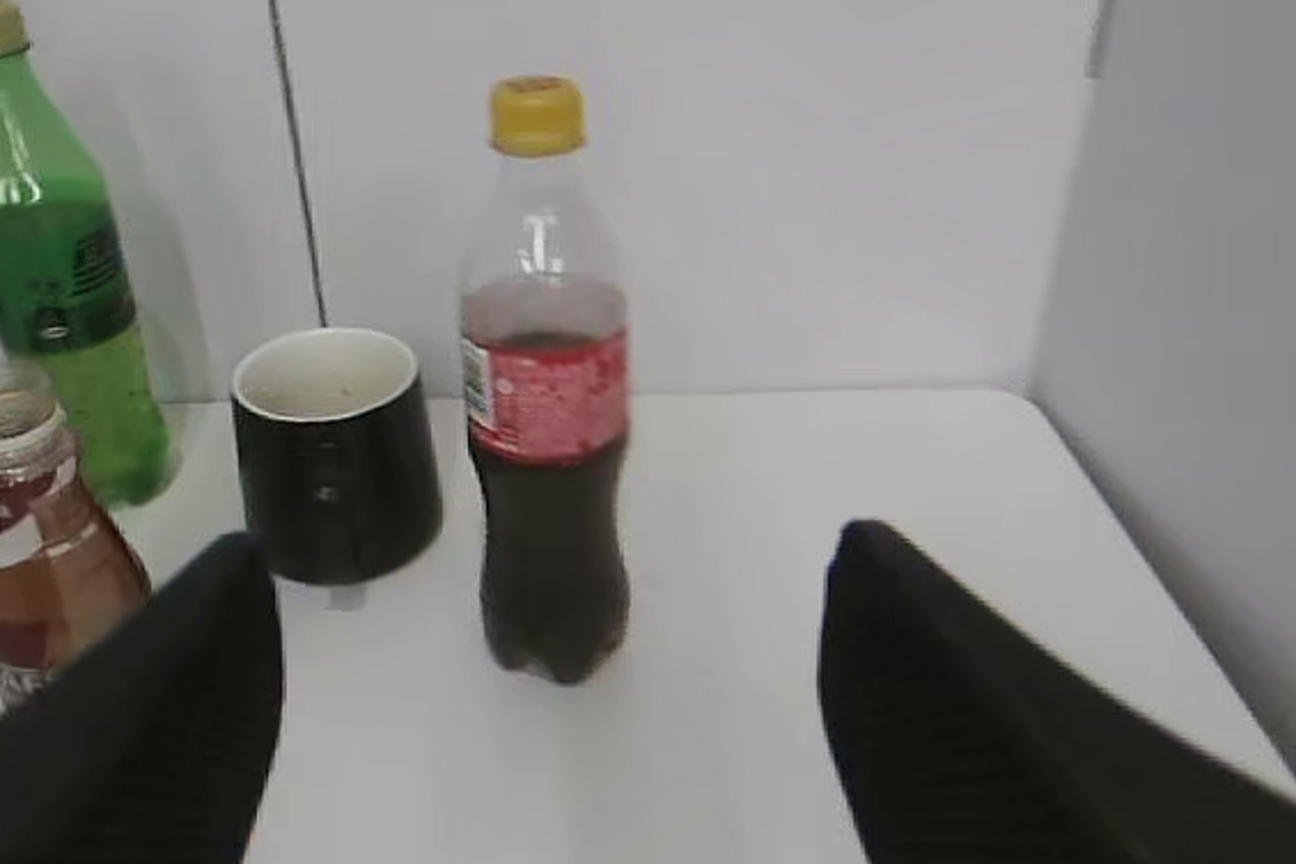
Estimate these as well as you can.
The cola bottle located at <544, 310>: how wide, in meters?

Approximately 0.05 metres.

The cola bottle located at <544, 310> length, in meters?

0.22 metres, roughly.

Please report the distance between the lens and the black mug. [meters]

Estimated at 0.46 metres.

Depth of the cola bottle located at <544, 310> from the viewer, in meters?

Roughly 0.36 metres.

